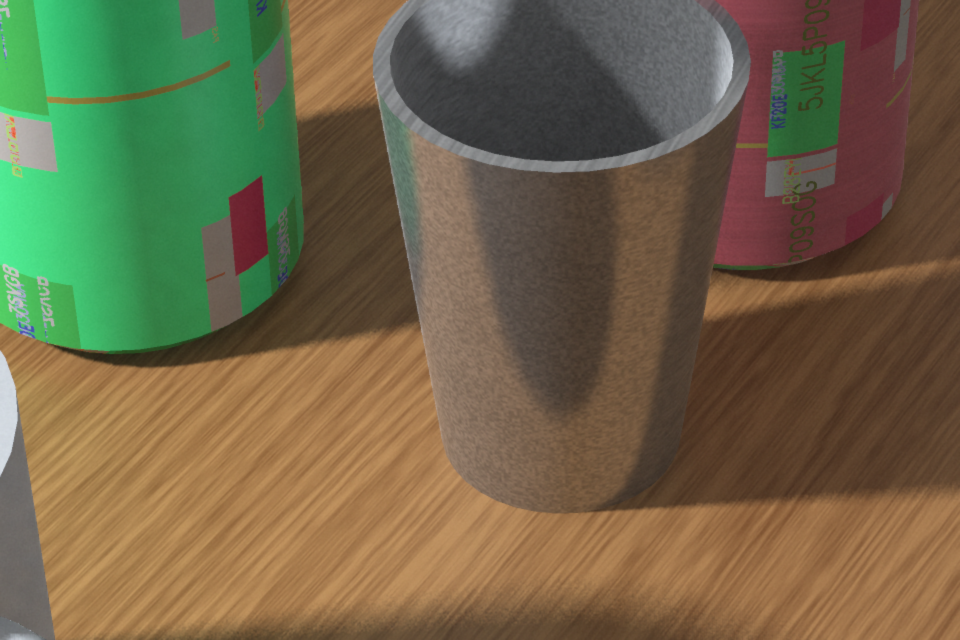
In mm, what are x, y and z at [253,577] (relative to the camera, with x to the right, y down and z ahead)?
(-41, 47, 536)

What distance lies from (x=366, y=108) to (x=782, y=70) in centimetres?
11.9

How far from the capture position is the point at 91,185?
1.804 feet

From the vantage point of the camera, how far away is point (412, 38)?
52.2 centimetres

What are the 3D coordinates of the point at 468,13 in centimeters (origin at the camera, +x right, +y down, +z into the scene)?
(-0.2, -5.6, 53.2)

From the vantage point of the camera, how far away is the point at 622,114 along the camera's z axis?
0.55 meters

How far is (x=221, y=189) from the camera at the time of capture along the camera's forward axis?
0.56 meters

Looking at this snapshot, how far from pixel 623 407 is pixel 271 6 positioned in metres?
0.10

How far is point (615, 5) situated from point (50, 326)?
0.13 m

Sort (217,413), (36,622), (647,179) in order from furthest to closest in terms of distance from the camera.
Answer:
(217,413) → (647,179) → (36,622)

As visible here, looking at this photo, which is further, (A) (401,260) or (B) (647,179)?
(A) (401,260)

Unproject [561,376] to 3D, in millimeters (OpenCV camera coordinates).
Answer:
(14, 10, 520)

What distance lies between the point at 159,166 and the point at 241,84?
2.2 centimetres

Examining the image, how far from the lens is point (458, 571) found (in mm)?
536

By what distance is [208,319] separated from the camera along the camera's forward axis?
578 mm

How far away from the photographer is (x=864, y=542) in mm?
540

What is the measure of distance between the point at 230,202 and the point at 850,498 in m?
0.13

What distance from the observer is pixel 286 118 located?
573 mm

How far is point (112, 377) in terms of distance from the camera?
579mm

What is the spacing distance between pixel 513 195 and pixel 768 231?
0.366 ft

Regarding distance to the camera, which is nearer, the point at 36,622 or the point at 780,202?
the point at 36,622

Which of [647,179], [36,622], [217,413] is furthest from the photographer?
[217,413]
